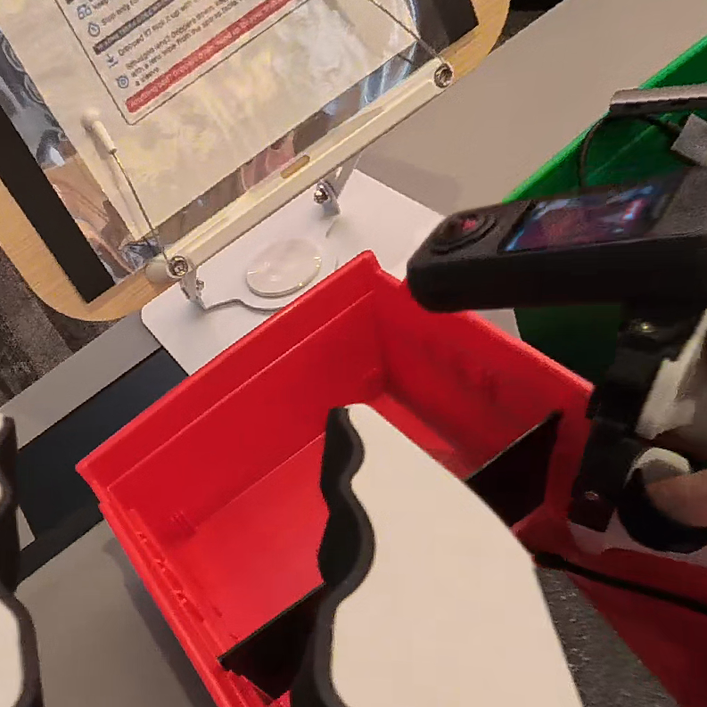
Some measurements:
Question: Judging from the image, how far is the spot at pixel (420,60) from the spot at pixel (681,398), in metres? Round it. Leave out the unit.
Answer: 0.27

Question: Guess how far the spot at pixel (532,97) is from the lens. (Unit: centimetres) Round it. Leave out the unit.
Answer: 68

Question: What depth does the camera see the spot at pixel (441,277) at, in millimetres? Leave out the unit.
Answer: 306

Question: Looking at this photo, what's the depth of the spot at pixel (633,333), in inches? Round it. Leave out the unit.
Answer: 11

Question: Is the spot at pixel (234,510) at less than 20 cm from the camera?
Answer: no

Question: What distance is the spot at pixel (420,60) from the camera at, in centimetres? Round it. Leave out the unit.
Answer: 48

